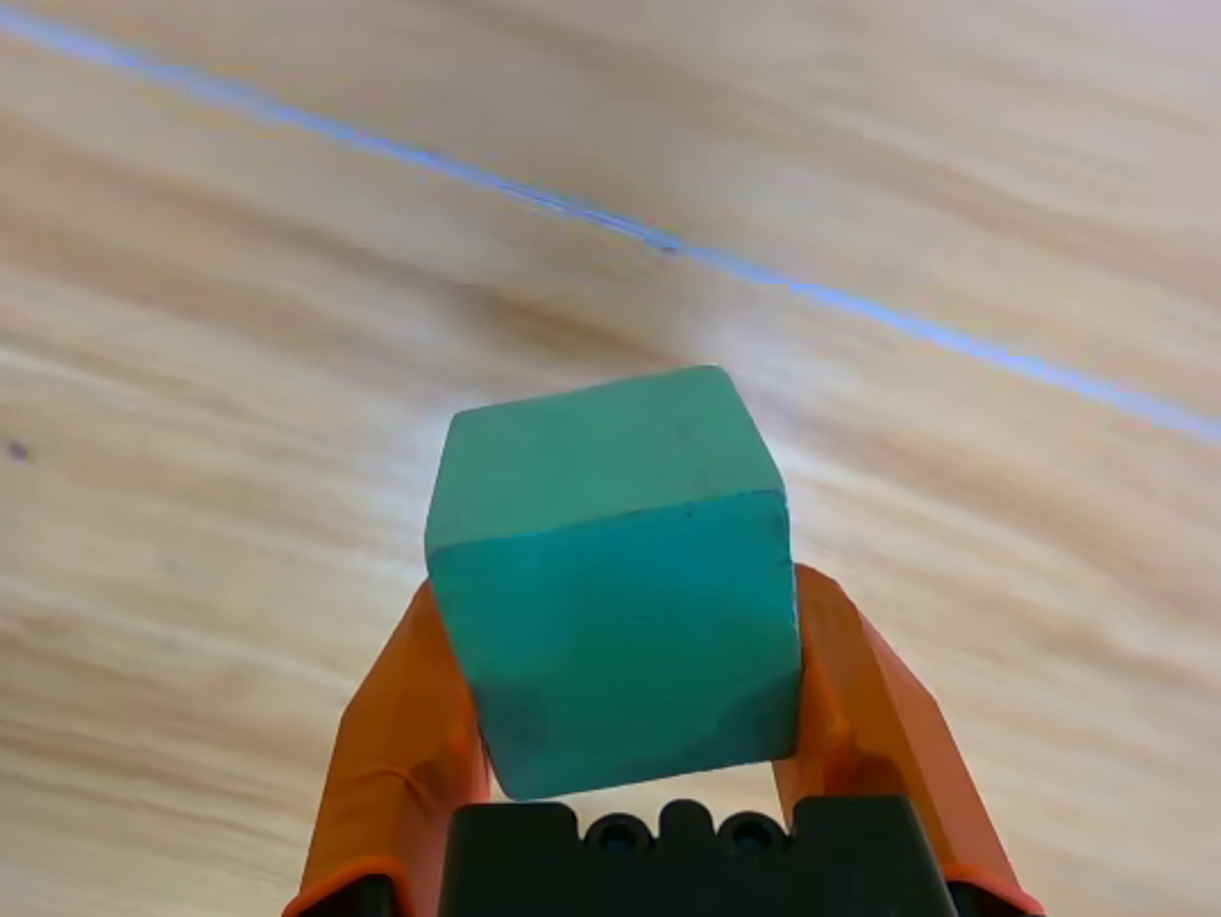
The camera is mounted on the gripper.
Prompt: Does the width of the teal-green cube at x=609, y=561 exceed 0.07 meters? (Y/N)
Response: N.

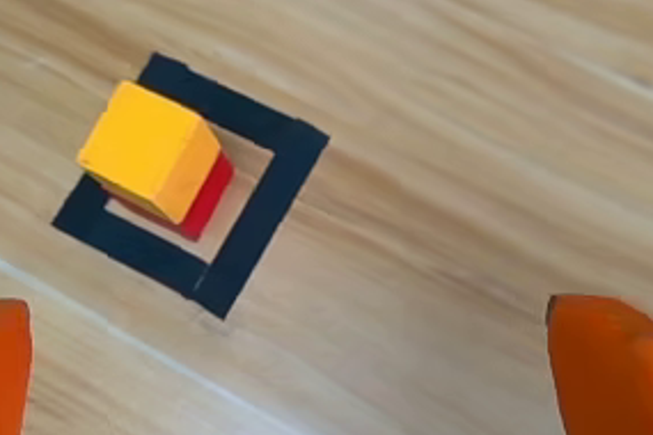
Prompt: Does the width of the yellow cube at x=150, y=149 exceed 0.09 meters? (Y/N)
Response: N.

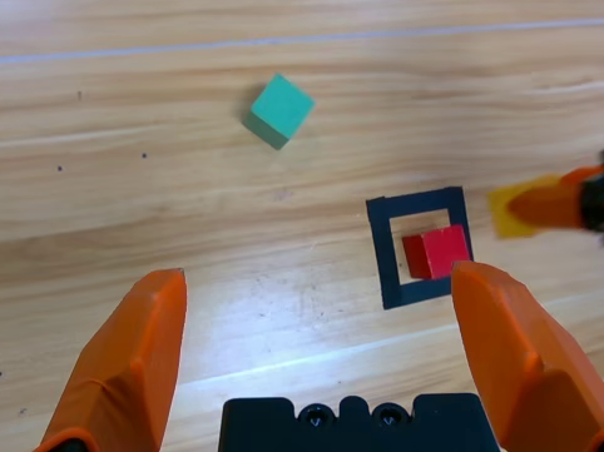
Prompt: Does the width of the red cube at x=434, y=251 exceed 0.12 meters? (Y/N)
Response: N.

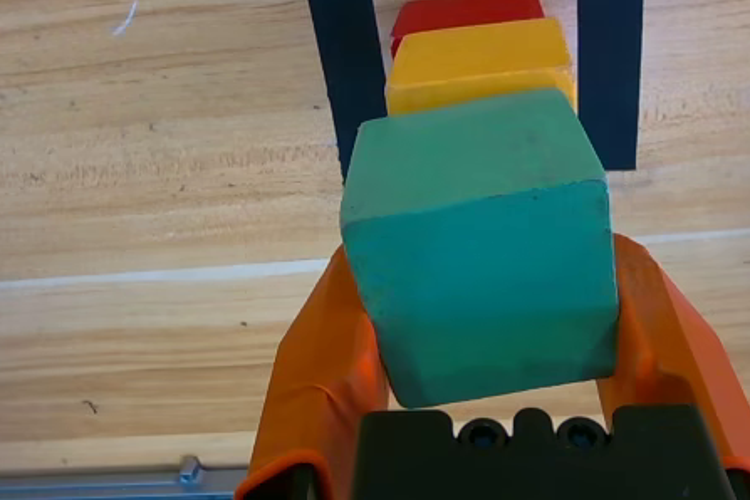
Prompt: Does the width of the green cube at x=475, y=227 exceed 0.03 meters? (Y/N)
Response: Y.

